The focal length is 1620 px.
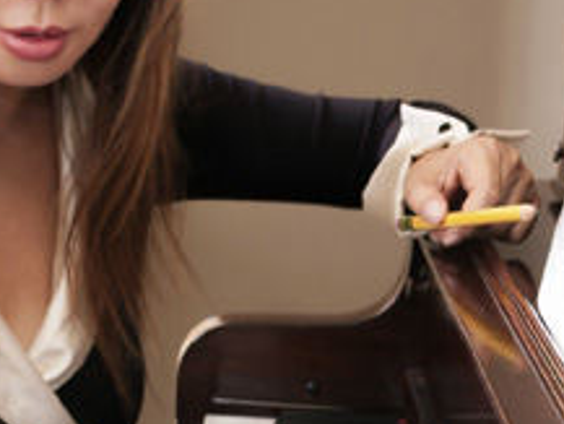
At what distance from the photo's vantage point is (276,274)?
3102mm

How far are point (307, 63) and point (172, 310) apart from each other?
533 mm

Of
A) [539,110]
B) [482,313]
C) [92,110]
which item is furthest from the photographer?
[539,110]

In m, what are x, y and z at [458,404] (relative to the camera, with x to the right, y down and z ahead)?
(0.15, 0.17, 1.44)

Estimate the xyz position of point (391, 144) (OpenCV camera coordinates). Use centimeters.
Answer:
(11, -7, 168)

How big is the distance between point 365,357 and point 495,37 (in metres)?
1.38

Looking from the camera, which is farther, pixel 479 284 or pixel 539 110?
pixel 539 110

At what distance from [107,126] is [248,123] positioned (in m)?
0.21

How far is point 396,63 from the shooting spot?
117 inches

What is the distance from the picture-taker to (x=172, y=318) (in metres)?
3.08

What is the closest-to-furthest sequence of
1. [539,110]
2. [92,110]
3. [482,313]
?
1. [482,313]
2. [92,110]
3. [539,110]

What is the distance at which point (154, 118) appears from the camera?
1539mm

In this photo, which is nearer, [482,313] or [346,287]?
[482,313]

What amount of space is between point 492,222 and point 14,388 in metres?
0.46

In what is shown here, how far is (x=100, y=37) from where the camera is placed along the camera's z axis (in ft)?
5.12

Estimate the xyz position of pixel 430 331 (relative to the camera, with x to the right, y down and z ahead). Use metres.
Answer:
(0.14, 0.12, 1.61)

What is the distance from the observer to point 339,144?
5.61 ft

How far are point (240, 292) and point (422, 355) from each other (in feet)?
4.80

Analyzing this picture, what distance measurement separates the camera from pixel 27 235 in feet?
5.13

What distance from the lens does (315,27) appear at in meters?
2.96

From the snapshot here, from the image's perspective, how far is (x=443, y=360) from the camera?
1547 mm

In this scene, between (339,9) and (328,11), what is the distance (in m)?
0.02
